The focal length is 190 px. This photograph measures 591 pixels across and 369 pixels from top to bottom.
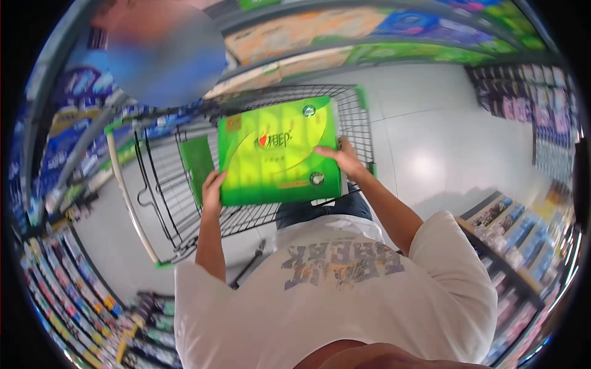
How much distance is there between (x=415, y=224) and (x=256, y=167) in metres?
0.40

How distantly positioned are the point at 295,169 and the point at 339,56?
83.0 centimetres

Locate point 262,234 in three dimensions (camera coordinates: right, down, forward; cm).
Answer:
(-29.6, 37.1, 143.0)

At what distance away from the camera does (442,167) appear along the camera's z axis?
134.2 cm

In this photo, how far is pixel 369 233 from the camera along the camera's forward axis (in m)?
0.57

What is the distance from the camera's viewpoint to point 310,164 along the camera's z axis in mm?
448

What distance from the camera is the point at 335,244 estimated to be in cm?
33.4

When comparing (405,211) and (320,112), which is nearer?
(405,211)

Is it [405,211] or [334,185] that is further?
[334,185]

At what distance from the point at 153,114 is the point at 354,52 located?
1122 mm

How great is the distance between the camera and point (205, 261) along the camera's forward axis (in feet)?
1.25

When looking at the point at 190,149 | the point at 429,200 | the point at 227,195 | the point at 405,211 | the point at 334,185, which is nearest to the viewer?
the point at 405,211

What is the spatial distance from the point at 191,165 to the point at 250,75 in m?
0.50

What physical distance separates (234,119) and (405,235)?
1.734 ft

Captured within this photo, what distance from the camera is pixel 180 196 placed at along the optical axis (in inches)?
22.43

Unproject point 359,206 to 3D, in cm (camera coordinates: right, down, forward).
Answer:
(22.5, 7.3, 69.3)

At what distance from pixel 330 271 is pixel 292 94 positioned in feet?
3.76

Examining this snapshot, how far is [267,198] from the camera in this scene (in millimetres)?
475

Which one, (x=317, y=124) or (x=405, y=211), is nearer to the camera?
(x=405, y=211)

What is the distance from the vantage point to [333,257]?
301mm

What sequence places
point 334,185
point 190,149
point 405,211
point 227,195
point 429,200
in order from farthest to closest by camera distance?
1. point 429,200
2. point 190,149
3. point 227,195
4. point 334,185
5. point 405,211

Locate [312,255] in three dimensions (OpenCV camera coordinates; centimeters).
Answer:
(2.2, 11.9, 31.0)

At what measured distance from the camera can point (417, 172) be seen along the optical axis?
4.482ft
